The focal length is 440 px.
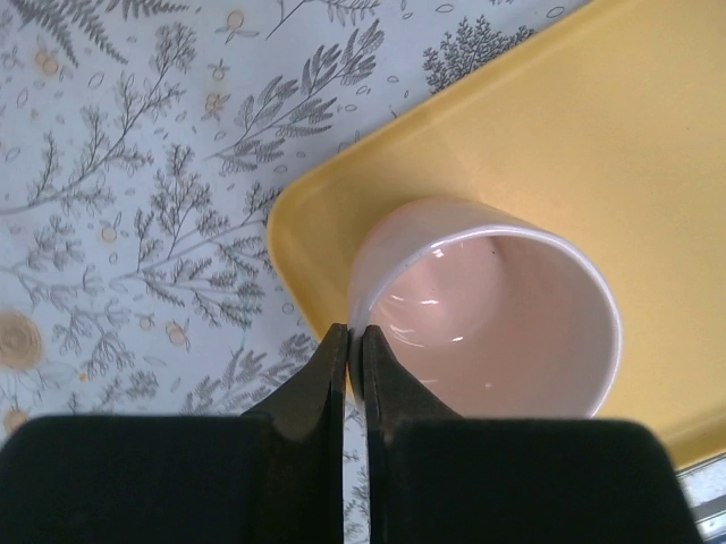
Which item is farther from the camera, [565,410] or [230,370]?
[230,370]

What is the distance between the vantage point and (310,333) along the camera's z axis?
0.802ft

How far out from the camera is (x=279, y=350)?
0.25 meters

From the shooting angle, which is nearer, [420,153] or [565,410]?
[565,410]

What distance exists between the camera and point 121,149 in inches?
9.38

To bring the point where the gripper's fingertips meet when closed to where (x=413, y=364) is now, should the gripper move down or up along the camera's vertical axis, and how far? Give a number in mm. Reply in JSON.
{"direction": "down", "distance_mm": 22}

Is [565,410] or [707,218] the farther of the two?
[707,218]

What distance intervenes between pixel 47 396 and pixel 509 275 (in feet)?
0.93

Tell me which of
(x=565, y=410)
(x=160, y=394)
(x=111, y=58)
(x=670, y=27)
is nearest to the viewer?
(x=565, y=410)

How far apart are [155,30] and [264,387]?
0.20m

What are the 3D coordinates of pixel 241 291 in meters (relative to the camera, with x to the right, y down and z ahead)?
(-0.069, 0.007, 0.245)

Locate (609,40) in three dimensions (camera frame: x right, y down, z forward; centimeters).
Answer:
(11.3, -11.0, 20.1)

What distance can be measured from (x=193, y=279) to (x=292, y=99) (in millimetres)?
111

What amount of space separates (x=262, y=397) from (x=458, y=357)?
0.12 m

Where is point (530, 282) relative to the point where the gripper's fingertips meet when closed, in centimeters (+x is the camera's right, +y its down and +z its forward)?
(7.6, -1.7, 4.4)

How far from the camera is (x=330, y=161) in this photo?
0.707ft

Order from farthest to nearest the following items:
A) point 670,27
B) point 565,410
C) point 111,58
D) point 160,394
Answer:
point 160,394, point 111,58, point 670,27, point 565,410

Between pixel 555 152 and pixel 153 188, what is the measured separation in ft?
0.69

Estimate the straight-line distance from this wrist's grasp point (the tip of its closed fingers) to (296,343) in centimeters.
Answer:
10.5

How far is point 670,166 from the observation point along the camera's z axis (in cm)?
20.7

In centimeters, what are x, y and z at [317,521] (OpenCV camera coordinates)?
(-0.7, 3.6, 6.4)

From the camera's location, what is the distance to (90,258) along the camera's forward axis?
251mm

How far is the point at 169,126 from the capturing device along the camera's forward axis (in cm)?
23.3

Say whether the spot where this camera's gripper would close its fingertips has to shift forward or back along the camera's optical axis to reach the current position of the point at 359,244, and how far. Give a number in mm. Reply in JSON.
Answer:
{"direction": "forward", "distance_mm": 79}

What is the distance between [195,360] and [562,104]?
237mm

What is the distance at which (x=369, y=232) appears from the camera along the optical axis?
0.737ft

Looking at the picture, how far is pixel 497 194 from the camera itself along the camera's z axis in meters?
0.22
